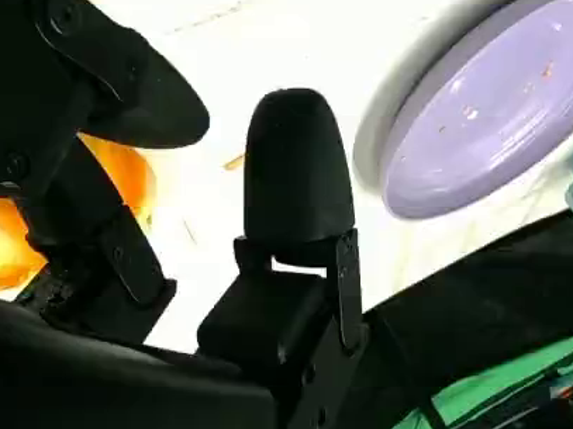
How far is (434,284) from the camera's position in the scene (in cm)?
98.9

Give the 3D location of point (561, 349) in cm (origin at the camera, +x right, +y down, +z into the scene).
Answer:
(50.2, 24.8, 98.6)

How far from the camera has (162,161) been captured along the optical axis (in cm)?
27.0

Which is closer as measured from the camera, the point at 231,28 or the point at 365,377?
the point at 231,28

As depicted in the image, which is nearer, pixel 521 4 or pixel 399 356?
pixel 521 4

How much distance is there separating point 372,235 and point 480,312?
0.583 m

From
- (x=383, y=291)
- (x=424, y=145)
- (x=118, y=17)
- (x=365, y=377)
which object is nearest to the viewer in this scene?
(x=118, y=17)

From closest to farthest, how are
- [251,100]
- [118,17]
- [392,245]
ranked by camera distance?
[118,17] → [251,100] → [392,245]

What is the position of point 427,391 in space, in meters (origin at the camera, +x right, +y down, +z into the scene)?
(0.228, 0.288, 0.874)

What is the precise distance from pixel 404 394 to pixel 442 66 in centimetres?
69.6

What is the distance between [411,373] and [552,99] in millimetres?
599

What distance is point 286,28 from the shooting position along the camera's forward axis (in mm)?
245

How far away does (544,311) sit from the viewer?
3.128 ft

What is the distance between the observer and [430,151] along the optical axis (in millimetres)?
379

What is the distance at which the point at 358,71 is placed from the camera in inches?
11.42

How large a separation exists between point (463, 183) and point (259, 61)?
0.235m

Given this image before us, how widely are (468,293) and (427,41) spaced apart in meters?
0.760

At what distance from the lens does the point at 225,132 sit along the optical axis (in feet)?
0.910

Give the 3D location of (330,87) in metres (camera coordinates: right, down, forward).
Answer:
(0.022, -0.065, 0.290)

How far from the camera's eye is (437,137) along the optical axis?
370 millimetres

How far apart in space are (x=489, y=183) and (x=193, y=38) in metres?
0.291

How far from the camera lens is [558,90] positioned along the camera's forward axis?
0.398 metres
